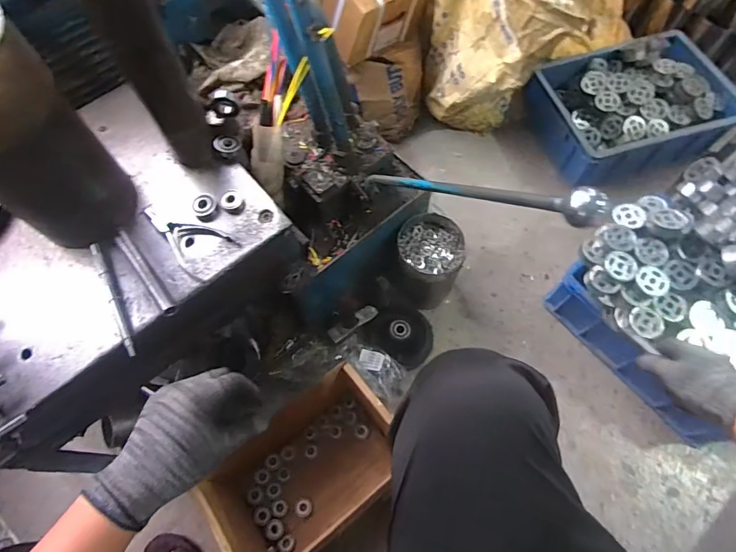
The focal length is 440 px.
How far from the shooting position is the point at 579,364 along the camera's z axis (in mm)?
943

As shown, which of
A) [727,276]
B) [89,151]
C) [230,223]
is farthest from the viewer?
[727,276]

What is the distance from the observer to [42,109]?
1.371 feet

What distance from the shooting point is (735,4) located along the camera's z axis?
1115 mm

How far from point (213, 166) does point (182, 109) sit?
0.091 metres

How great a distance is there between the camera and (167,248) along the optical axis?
568 millimetres

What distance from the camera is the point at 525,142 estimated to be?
3.993 ft

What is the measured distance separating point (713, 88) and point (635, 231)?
0.589 meters

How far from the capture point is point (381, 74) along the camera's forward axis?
3.452 feet

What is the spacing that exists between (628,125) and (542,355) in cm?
58.1

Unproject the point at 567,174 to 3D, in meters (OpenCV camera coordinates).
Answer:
(0.482, -0.247, 1.092)

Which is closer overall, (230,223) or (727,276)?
(230,223)

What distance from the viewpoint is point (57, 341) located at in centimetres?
51.5

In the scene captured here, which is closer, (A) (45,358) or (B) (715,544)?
(A) (45,358)

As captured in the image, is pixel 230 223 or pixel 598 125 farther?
pixel 598 125

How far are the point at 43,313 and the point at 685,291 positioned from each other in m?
0.967

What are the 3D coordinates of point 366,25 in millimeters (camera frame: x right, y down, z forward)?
(-5, -525, 922)

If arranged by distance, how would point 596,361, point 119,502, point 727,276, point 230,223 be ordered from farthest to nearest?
1. point 596,361
2. point 727,276
3. point 230,223
4. point 119,502

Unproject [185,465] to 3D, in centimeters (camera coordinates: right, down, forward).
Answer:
(-16.1, 16.6, 38.4)

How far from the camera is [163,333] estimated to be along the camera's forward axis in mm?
559

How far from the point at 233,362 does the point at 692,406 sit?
29.08 inches

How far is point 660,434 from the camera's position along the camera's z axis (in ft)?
2.936

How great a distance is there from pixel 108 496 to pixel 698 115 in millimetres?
1341
